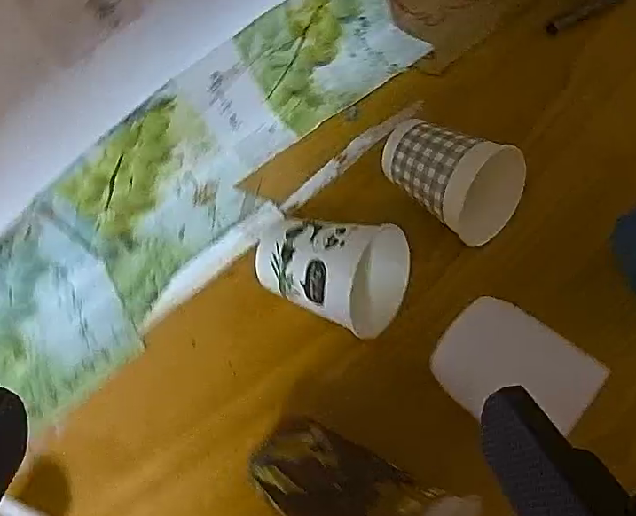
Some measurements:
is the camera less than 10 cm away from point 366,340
no
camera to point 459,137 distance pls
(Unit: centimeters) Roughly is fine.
35
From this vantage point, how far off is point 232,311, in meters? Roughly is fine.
0.41
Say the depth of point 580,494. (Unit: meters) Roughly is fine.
0.08
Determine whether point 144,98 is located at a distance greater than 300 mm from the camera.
yes
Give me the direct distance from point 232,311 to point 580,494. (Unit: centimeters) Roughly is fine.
35
